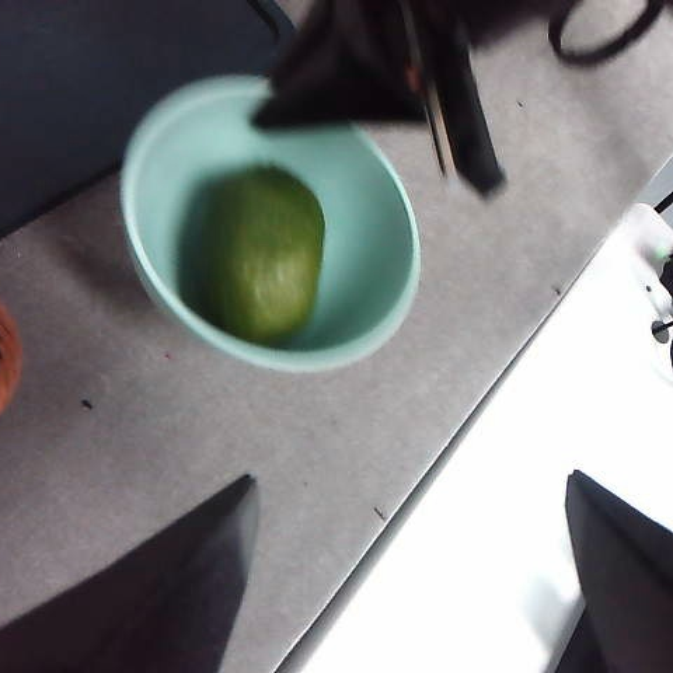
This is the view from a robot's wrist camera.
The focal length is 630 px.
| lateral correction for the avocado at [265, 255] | Left: 6.5 centimetres |
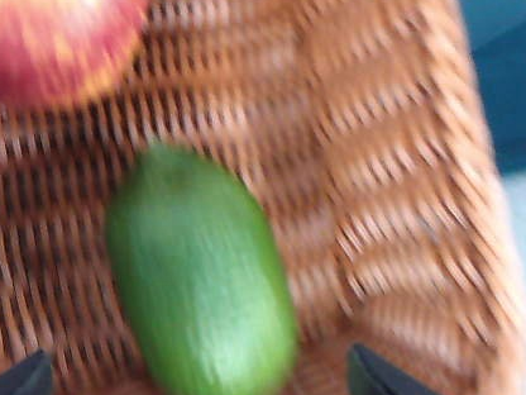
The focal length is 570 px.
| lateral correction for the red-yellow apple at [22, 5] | Left: 4.8 centimetres |
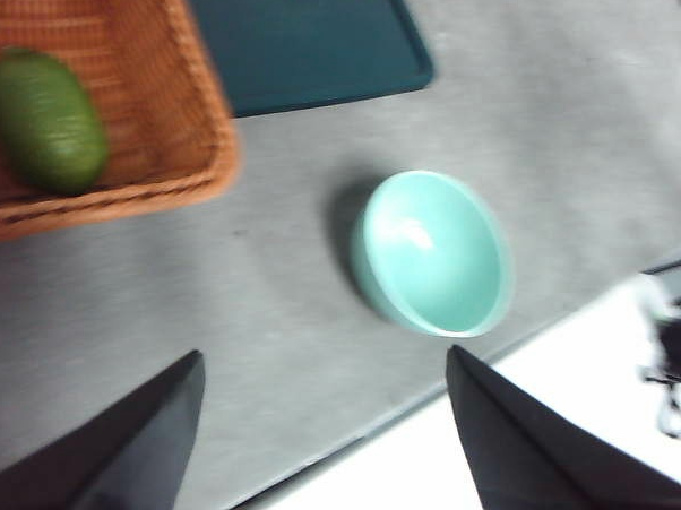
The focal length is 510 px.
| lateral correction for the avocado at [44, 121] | Left: 14.1 centimetres |
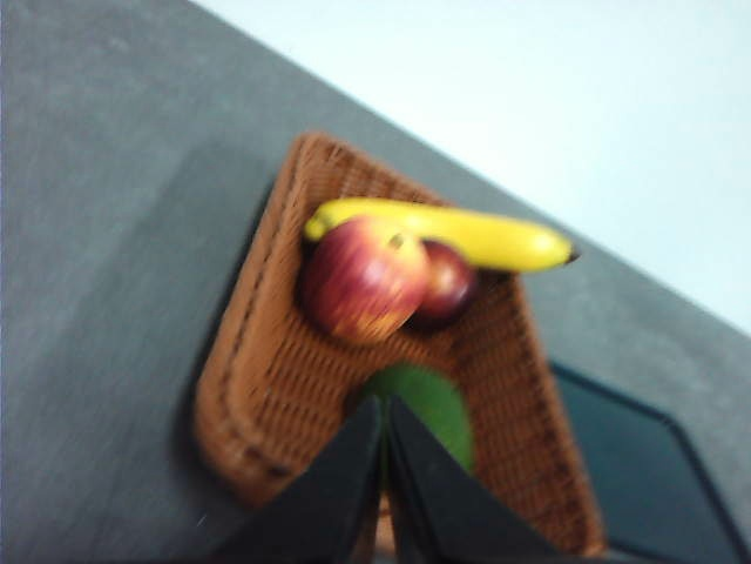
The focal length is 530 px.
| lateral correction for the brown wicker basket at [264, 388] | Left: 6.2 centimetres |
